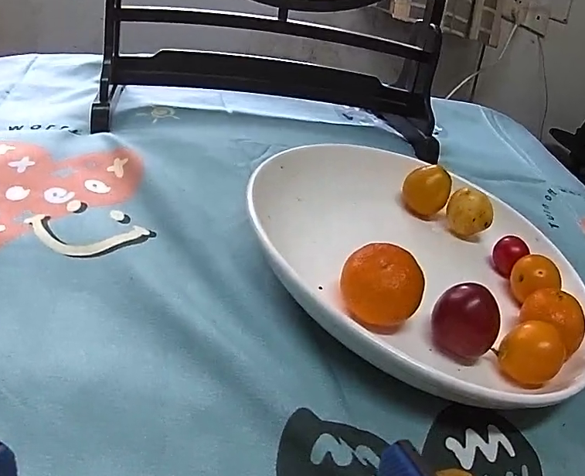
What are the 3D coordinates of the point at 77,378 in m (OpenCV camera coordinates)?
(-0.093, 0.060, 0.185)

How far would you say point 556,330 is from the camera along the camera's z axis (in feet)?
0.821

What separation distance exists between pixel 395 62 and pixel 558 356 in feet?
3.471

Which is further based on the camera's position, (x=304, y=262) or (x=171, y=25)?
(x=171, y=25)

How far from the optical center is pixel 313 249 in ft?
0.988

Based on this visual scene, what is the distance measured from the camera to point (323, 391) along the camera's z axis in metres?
0.215

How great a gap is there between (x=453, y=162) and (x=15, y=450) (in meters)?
0.502

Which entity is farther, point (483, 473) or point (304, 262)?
point (304, 262)

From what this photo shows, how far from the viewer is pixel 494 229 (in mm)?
380

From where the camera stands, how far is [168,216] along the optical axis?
303 millimetres

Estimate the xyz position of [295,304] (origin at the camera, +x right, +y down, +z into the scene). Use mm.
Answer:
(2, 36, 257)

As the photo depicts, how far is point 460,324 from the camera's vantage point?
0.772ft

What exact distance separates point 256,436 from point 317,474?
0.031 m

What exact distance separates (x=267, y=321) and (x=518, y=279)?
0.603 ft

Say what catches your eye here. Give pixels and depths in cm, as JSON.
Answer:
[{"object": "white oval plate", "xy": [296, 207], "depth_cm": 33.1}, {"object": "light blue patterned cloth", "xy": [41, 361], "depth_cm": 18.6}]

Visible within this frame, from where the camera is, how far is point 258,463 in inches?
6.98

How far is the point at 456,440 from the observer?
20.9 cm

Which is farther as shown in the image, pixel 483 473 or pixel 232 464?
pixel 483 473
